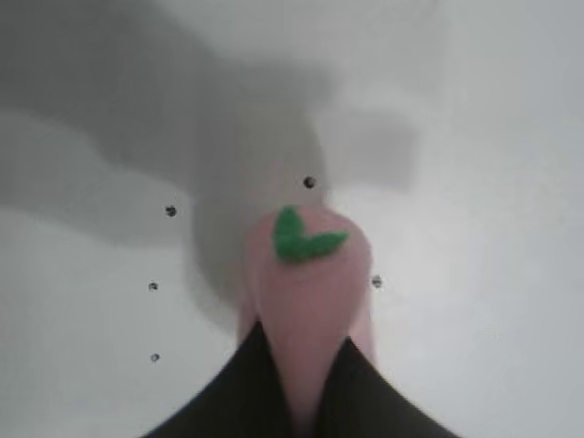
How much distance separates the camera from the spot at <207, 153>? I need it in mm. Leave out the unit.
276
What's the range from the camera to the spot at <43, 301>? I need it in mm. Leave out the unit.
282
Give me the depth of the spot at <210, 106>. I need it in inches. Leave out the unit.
10.8
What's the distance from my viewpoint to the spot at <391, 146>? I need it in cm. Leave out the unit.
27.8
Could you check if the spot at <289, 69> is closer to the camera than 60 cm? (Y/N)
Y
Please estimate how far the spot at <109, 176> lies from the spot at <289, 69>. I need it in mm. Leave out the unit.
123
